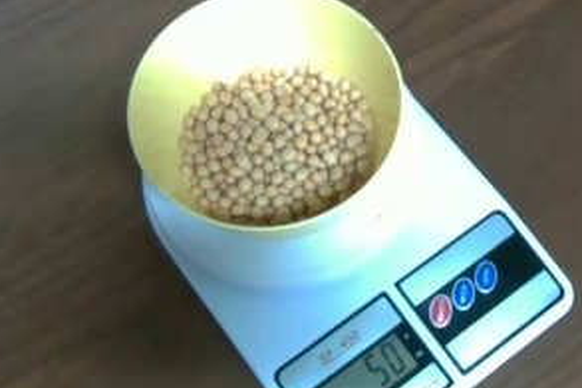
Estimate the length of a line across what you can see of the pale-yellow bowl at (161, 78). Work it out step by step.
True span ≈ 11.8 cm
Edges: (130, 105), (400, 114)
Apparent span = √((400 - 130)² + (114 - 105)²) = 270 px
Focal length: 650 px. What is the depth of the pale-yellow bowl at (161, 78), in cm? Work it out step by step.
Distance = focal length · true span / apparent span = 650 · 11.8 / 270 = 28.4 cm
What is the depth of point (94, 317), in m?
0.335
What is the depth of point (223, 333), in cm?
33.3
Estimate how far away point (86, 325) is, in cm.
33.4
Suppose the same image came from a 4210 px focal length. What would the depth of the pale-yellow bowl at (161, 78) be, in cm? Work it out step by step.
Distance = focal length · true span / apparent span = 4210 · 11.8 / 270 = 184.0 cm
